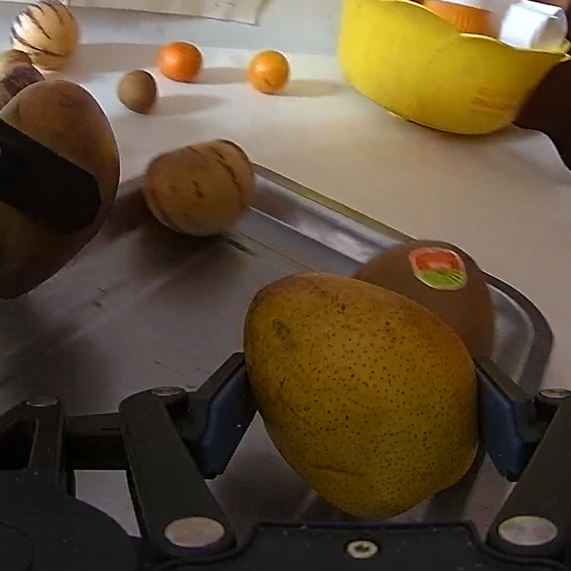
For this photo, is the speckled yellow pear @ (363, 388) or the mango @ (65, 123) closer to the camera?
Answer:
speckled yellow pear
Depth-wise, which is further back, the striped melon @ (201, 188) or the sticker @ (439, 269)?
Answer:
striped melon
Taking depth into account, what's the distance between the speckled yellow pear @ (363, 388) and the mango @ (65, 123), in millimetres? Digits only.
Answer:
118
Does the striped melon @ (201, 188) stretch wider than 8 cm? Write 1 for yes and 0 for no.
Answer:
0
